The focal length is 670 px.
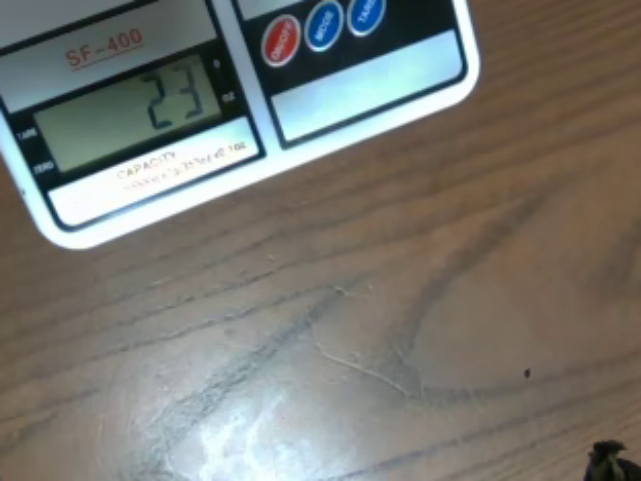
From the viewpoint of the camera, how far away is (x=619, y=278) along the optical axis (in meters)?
0.265

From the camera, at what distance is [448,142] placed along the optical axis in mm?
241

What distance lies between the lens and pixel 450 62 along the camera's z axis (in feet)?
0.726

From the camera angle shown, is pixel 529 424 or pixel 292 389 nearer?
pixel 292 389

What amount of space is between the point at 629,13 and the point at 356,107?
11.7 cm

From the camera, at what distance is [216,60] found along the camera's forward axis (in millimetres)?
200

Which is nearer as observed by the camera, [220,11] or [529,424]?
[220,11]

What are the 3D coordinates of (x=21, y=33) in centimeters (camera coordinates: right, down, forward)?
(-8.3, -5.8, 18.4)

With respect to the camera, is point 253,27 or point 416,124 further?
point 416,124

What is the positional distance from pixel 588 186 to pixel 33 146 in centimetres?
19.6

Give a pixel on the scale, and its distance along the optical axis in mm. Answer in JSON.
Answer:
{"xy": [340, 33], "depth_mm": 209}

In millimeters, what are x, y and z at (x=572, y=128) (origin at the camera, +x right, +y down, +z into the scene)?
(93, -41, 252)

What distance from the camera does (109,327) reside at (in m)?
0.220

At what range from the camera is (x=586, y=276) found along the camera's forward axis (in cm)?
26.1

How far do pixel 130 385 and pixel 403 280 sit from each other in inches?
4.05

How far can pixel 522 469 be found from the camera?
0.265 metres

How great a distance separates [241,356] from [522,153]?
126 millimetres

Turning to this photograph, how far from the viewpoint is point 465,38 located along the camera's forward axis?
0.221m
